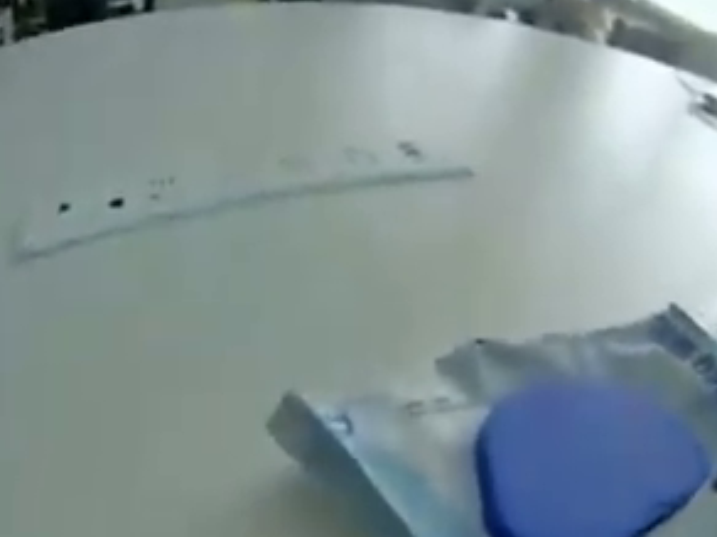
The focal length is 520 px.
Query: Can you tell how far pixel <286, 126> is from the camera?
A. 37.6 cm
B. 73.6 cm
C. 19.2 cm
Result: A. 37.6 cm
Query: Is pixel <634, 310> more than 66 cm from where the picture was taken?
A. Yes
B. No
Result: B. No
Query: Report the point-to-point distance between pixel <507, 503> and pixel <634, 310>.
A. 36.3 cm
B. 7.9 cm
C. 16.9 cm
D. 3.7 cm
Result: C. 16.9 cm
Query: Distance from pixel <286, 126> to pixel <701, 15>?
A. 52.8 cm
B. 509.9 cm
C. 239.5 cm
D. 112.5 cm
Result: C. 239.5 cm
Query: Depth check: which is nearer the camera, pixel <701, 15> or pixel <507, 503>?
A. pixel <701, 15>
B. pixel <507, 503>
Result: B. pixel <507, 503>
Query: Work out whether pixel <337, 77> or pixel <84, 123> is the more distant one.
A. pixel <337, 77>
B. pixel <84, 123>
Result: A. pixel <337, 77>
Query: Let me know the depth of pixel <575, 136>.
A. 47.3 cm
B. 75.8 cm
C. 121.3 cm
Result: A. 47.3 cm
